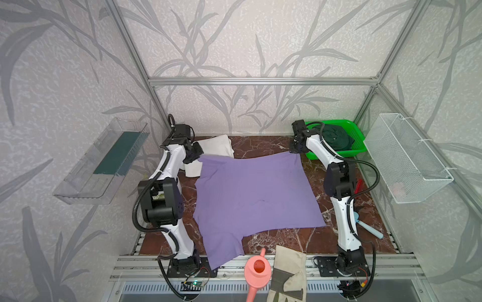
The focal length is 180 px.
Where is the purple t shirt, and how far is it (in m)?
(233, 201), 0.923 m
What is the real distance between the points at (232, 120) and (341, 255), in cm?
90.9
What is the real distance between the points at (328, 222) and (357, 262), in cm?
22.2
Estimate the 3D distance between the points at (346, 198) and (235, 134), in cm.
81.9
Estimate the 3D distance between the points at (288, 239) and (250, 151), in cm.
54.6
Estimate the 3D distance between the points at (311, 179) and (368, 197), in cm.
29.4
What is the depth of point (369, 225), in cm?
84.2
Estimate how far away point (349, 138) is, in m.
1.169
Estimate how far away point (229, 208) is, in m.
0.906
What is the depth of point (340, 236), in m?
0.681
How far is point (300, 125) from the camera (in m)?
0.892
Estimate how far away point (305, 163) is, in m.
1.100
